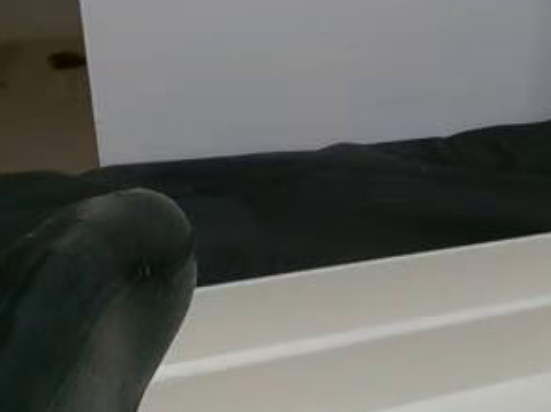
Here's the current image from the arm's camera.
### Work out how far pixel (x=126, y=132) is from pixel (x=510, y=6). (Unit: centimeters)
The direct distance between pixel (x=126, y=132) and pixel (x=510, y=6) works out to 28.8 centimetres.

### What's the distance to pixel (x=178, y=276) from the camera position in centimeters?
From where the picture was taken, pixel (x=178, y=276) is about 9.5 centimetres away.

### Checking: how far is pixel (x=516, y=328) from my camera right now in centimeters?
Measured from the camera, pixel (x=516, y=328) is 30.1 centimetres away.

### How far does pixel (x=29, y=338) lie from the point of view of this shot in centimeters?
The distance from the camera to pixel (x=29, y=338) comes out to 6.8 centimetres.

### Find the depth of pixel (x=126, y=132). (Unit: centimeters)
The z-distance from the camera to pixel (x=126, y=132) is 54.8 centimetres.

